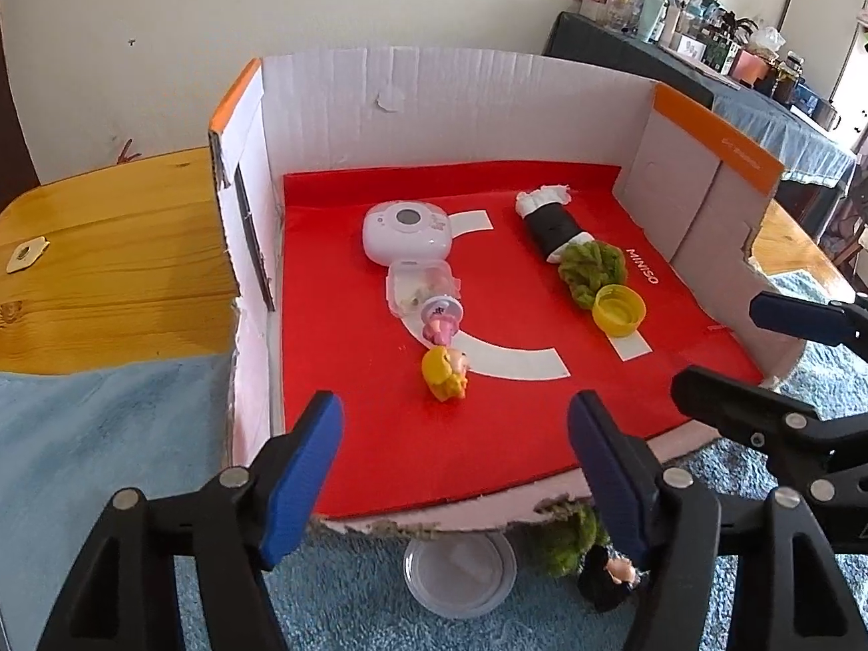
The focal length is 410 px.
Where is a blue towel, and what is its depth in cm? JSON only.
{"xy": [145, 438], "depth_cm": 14.1}
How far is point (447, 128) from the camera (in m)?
0.252
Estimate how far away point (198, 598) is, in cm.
10.1
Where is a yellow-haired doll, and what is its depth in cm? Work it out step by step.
Position in the image: (444, 365)
Edge pixels: (423, 374), (466, 374)
Span in the image = 466 − 423 = 43 px
Physical span ≈ 1.8 cm
Distance = focal length × physical span ÷ span in the image = 410 × 1.8 ÷ 43 = 17.2 cm
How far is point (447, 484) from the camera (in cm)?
14.7
